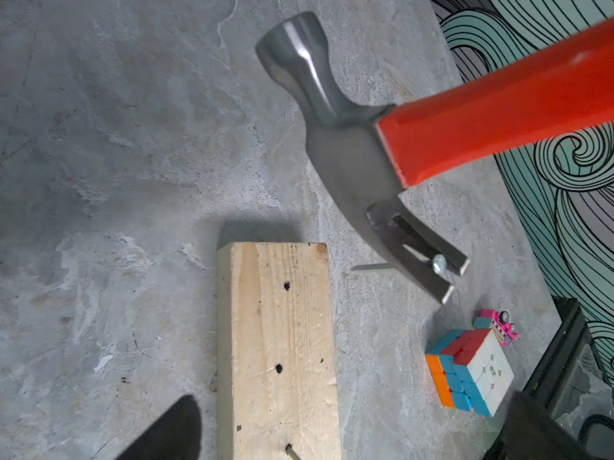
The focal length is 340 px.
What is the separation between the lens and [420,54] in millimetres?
451

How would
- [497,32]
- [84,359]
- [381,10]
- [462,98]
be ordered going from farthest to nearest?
[497,32]
[381,10]
[84,359]
[462,98]

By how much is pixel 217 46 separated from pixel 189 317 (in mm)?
218

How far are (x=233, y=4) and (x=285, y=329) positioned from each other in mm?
283

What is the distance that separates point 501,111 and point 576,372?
23.09 inches

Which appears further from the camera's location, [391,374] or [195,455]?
[391,374]

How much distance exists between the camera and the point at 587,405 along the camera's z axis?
1.572 feet

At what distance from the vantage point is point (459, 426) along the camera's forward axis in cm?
36.2

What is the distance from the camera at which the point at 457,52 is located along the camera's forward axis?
0.545 m

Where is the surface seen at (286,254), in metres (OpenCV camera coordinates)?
(-0.013, 0.017, 0.262)

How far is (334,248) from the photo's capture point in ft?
1.086

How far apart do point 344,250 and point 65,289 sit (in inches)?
8.32

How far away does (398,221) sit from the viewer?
131mm

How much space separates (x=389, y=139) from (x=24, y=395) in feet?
0.791

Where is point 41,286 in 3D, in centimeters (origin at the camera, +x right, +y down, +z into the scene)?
(-15.6, 3.1, 22.9)

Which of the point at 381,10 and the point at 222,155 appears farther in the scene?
the point at 381,10

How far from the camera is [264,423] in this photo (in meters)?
0.232

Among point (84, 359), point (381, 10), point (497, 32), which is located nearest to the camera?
point (84, 359)

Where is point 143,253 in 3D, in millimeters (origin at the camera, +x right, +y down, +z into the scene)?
(-111, 14, 256)

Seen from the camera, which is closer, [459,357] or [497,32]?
[459,357]

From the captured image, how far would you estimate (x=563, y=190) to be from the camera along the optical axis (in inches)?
19.55

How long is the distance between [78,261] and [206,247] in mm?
77

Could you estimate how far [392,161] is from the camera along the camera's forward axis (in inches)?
4.30
